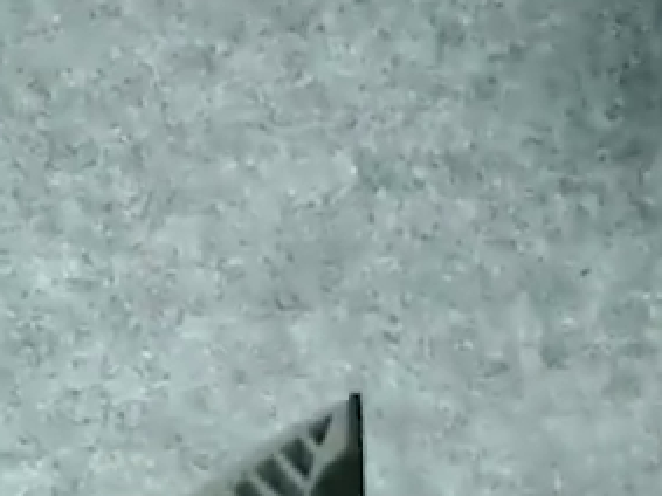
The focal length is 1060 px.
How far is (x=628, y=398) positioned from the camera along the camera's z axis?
17.1cm

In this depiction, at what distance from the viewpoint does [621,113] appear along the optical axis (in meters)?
0.158

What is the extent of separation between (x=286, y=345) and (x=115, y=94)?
0.049m

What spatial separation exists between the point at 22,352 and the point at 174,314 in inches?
1.11

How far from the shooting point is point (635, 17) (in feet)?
0.504

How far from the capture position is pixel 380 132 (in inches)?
6.52

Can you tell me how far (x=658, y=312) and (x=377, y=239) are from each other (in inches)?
1.83

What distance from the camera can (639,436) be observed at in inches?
6.79

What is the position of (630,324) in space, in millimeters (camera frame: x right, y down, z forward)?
(48, 12, 166)

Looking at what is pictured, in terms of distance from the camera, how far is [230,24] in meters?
0.166

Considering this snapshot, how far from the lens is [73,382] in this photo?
18.9 centimetres

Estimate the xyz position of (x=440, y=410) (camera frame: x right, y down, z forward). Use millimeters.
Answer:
(18, 27, 178)

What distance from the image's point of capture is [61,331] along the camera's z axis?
18.6 centimetres

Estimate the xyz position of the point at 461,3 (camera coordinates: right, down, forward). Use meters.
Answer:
(0.020, -0.037, 0.158)

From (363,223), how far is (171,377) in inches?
1.72

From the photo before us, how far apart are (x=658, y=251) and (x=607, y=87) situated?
0.027 metres

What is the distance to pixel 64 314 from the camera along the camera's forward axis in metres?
0.185

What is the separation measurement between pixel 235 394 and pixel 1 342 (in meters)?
0.041
